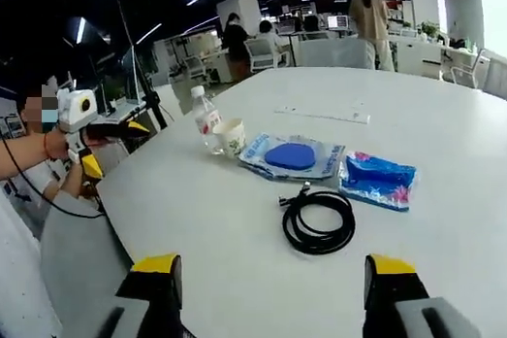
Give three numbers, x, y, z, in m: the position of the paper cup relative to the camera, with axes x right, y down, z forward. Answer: -0.084, -0.070, 0.428
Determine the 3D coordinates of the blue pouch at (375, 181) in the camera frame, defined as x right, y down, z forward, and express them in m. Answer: 0.184, 0.027, 0.317
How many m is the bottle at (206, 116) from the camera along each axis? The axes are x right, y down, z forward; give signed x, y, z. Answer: -0.141, -0.113, 0.445
